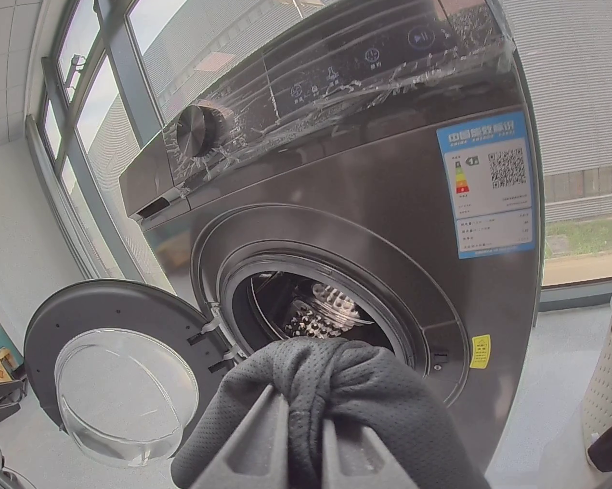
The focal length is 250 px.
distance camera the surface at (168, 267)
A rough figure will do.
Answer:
46 cm
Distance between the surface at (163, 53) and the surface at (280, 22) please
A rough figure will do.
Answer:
75 cm
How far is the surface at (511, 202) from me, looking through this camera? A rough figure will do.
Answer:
16 cm
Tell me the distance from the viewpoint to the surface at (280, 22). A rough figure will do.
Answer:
71 cm
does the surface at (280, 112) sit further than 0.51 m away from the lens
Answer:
Nope
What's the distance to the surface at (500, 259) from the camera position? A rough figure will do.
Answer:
18 cm
